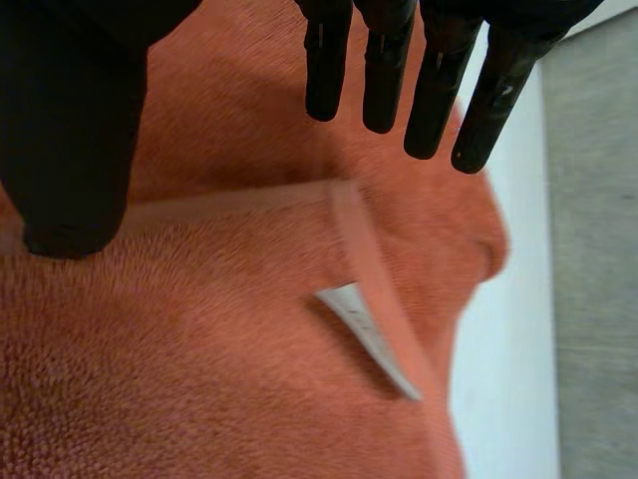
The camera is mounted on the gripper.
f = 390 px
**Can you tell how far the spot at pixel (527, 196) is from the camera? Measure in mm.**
approx. 524mm

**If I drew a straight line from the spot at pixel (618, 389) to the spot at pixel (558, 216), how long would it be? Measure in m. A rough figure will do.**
approx. 0.25m

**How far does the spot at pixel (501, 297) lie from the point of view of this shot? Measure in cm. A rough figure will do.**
approx. 39cm

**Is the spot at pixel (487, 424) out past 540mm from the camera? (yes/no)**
no

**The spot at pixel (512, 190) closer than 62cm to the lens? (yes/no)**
yes

